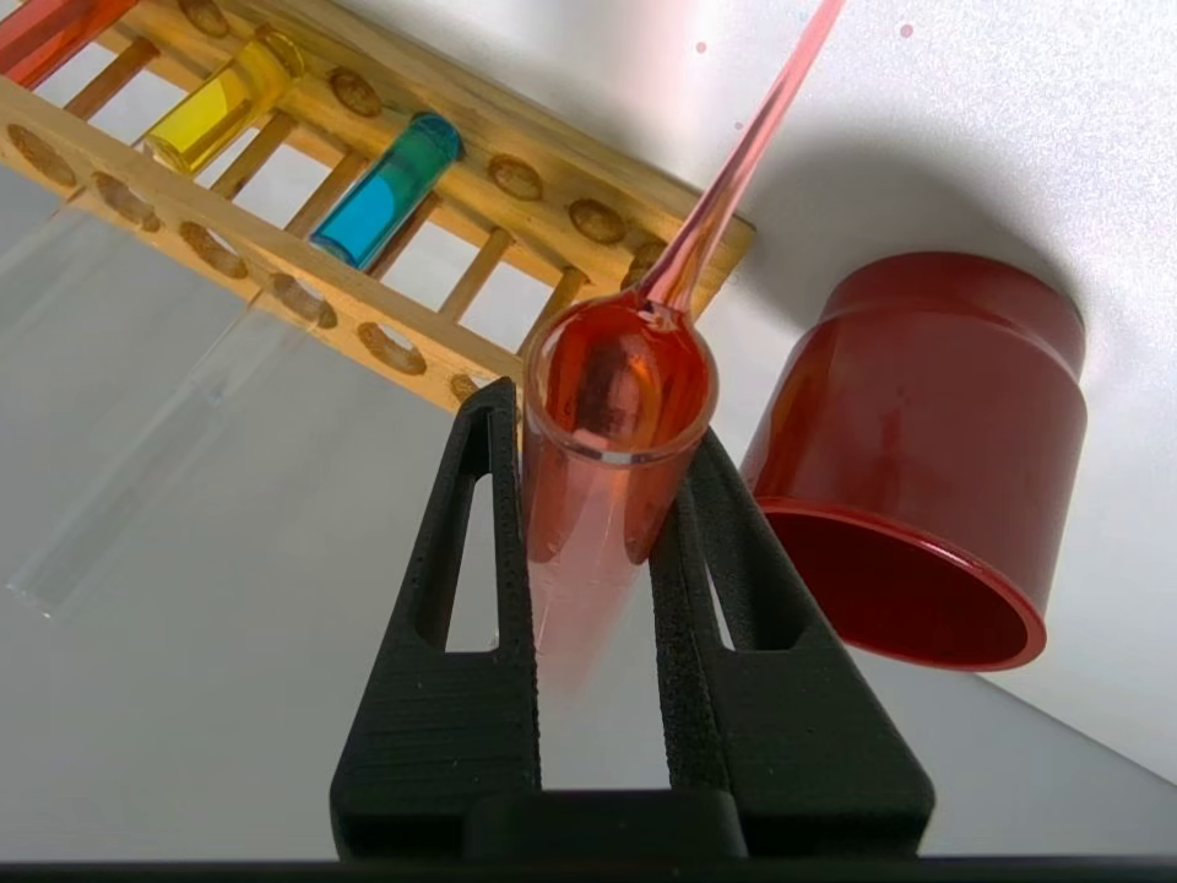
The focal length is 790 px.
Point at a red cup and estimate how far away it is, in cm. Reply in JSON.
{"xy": [910, 461], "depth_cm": 17.7}
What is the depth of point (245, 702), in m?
0.37
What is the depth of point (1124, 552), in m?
0.28
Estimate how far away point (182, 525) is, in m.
0.39
